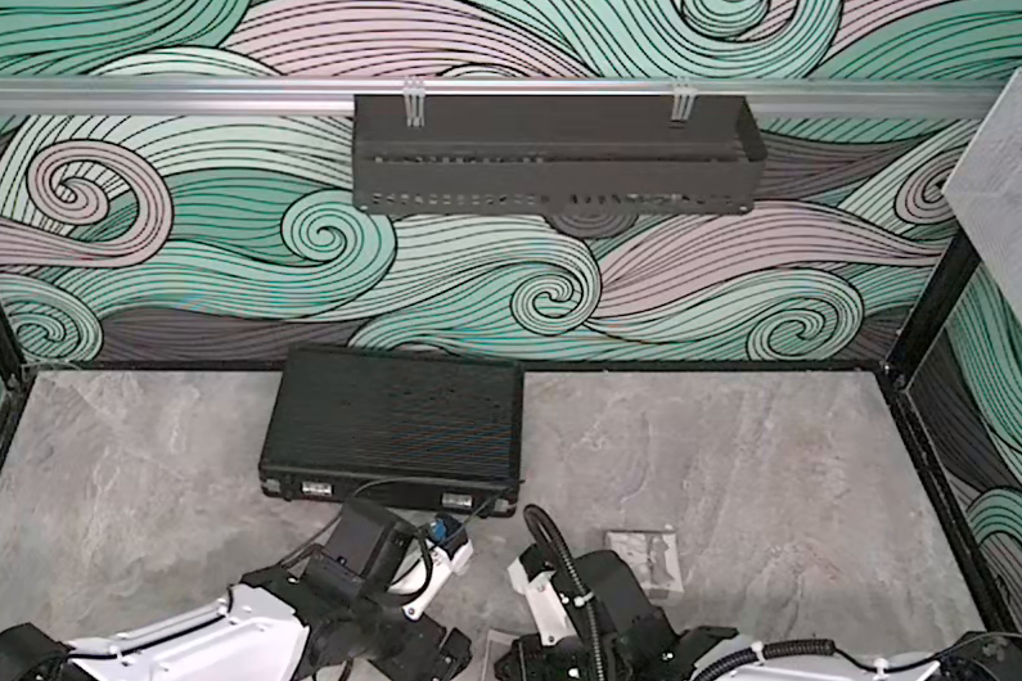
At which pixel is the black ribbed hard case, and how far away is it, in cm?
(448, 406), 111.0 cm
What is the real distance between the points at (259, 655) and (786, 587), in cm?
65.6
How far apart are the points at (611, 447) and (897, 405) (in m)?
0.424
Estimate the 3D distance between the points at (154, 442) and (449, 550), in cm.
50.1
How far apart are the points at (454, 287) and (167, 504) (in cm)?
44.7
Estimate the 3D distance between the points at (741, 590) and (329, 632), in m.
0.541
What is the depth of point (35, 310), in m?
1.218
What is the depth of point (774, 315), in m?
1.231
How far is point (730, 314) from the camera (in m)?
1.226
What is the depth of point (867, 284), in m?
1.194
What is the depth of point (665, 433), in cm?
116.8
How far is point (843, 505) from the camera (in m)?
1.096
